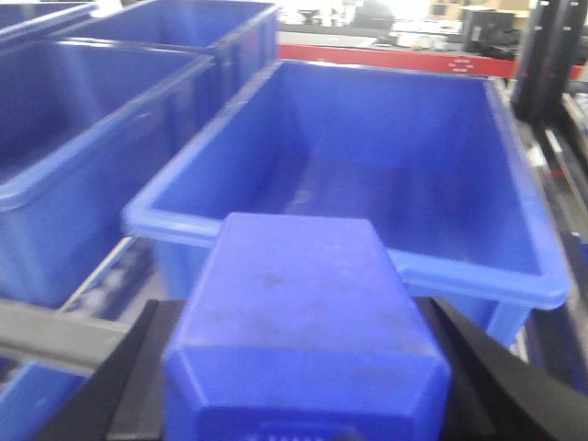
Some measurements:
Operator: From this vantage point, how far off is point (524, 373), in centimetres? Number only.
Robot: 7.8
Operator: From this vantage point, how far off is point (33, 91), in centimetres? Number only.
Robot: 89.5
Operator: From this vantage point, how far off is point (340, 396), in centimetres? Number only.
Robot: 6.4
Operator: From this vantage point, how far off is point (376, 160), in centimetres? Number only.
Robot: 69.3
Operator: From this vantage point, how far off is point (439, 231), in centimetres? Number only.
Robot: 64.3
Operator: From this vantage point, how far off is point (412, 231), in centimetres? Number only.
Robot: 64.6
